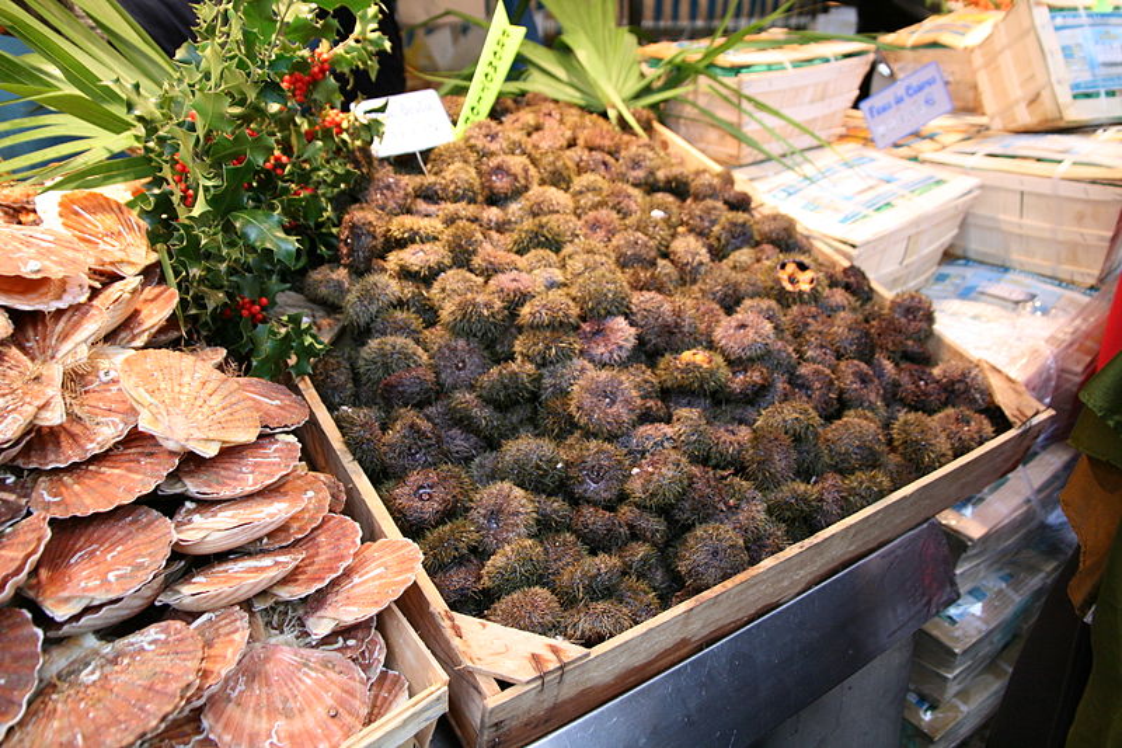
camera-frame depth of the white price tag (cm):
115.9
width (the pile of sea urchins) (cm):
46.2
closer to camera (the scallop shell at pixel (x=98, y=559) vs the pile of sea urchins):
scallop shell
